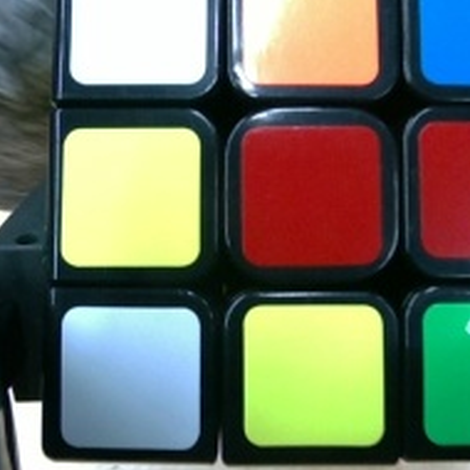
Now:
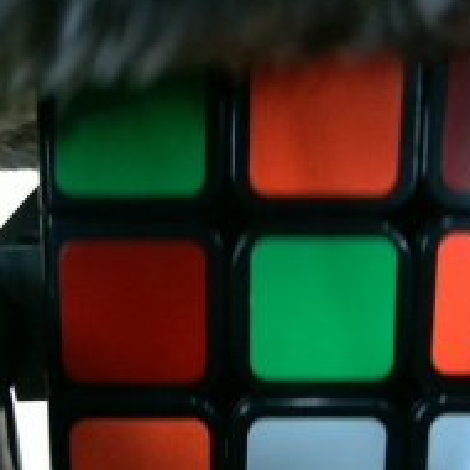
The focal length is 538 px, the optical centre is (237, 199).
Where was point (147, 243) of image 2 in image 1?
moved
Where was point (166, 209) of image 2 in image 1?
moved
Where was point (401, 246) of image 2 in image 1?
moved
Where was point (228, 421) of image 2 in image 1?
moved
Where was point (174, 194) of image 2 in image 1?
moved
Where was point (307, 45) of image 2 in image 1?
moved
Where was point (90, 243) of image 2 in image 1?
moved
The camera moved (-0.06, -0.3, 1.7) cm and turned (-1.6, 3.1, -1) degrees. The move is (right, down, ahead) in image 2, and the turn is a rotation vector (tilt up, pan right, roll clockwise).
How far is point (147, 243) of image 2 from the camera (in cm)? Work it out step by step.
Match in image 1: it moved, so can't triangulate
Estimated depth ≈ 6.6 cm
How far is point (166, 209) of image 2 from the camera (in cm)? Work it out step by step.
Match in image 1: it moved, so can't triangulate
Estimated depth ≈ 6.6 cm
